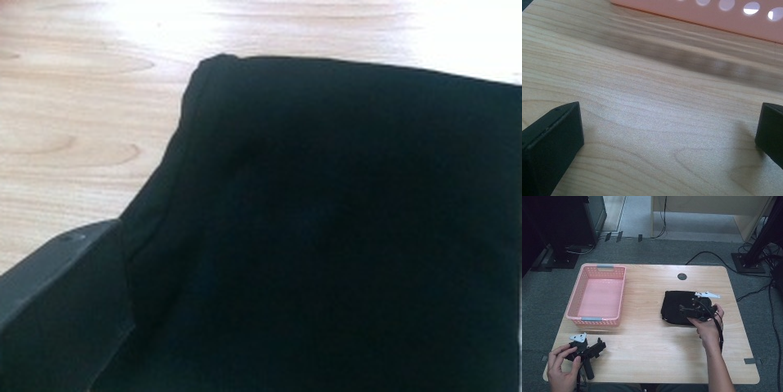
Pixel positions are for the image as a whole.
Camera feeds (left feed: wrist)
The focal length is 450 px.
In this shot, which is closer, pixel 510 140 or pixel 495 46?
pixel 510 140

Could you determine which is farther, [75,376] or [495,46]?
[495,46]

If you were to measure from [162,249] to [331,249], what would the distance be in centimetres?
6.9

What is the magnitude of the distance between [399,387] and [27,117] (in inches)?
9.96

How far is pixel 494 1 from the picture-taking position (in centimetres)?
25.7

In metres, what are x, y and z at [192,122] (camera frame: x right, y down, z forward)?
(-0.030, -0.033, 0.210)

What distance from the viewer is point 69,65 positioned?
30.0 centimetres

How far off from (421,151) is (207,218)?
9.5 cm

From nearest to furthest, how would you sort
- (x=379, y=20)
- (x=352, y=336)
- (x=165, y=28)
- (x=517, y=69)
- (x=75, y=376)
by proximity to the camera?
(x=75, y=376)
(x=352, y=336)
(x=517, y=69)
(x=379, y=20)
(x=165, y=28)

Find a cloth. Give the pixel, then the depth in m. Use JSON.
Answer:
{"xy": [337, 244], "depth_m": 0.175}

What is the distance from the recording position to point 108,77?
287mm

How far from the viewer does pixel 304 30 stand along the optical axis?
0.275m

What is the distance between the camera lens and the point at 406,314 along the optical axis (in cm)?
16.2

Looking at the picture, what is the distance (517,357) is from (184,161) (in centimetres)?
15.6

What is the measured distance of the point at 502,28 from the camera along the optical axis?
246mm

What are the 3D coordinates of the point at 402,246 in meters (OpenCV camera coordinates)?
(0.056, 0.020, 0.173)

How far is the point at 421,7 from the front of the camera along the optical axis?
26.6cm

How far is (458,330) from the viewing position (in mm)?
159
